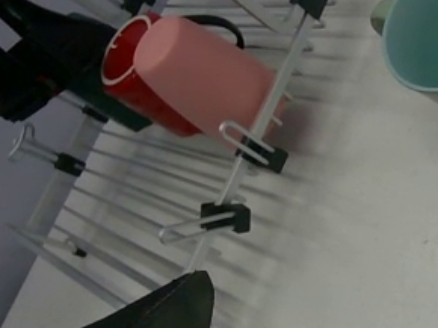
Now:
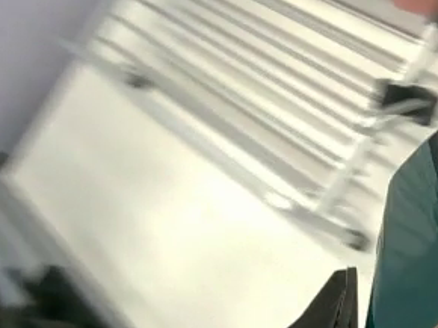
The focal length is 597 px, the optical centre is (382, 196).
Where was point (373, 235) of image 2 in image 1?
out of view
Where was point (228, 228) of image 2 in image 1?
out of view
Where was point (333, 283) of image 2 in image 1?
on the gripper
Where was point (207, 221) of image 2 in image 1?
out of view
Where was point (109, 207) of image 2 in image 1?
out of view
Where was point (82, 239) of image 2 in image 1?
out of view
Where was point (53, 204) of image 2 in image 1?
out of view
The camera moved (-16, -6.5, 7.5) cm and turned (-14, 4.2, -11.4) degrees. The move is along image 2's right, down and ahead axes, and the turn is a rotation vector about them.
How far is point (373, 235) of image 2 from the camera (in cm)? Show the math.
Same point in image 1: out of view, so can't triangulate
Depth ≈ 42.1 cm
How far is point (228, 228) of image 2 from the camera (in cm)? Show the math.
Same point in image 1: out of view, so can't triangulate
Depth ≈ 47.8 cm
